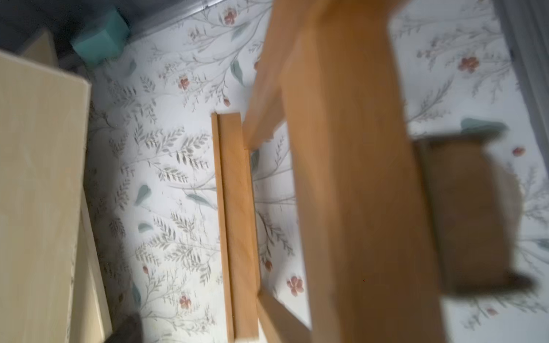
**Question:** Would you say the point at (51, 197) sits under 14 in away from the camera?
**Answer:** yes

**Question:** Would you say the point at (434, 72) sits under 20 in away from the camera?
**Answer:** yes

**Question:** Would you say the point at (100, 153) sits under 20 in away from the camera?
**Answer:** yes

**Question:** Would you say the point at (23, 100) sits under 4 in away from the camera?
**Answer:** no

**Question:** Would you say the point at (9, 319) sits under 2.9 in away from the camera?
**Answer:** no

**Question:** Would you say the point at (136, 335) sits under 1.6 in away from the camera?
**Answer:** no

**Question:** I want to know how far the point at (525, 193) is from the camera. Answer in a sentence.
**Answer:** I'd say 9.1 in.

